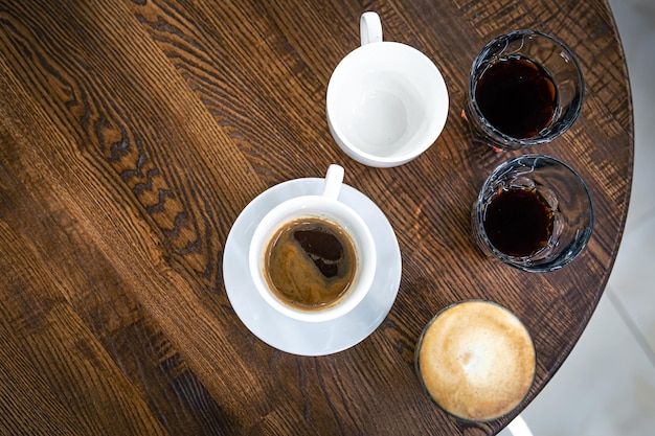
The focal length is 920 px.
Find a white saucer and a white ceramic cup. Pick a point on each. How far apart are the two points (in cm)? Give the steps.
White saucer: at (296, 328), depth ≈ 68.9 cm
White ceramic cup: at (385, 100), depth ≈ 69.5 cm
Offset across the image ≈ 18.5 cm
Depth offset = 69.5 − 68.9 = 0.6 cm
Distance = √(offset across the image² + depth offset²) = √(18.5² + 0.6²) = 18.5 cm
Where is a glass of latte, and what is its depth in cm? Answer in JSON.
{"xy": [476, 360], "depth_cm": 68.5}
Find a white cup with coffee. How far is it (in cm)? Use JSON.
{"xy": [314, 255], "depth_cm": 69.0}
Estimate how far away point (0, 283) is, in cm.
69.0
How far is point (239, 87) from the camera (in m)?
0.701
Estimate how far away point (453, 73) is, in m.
0.706
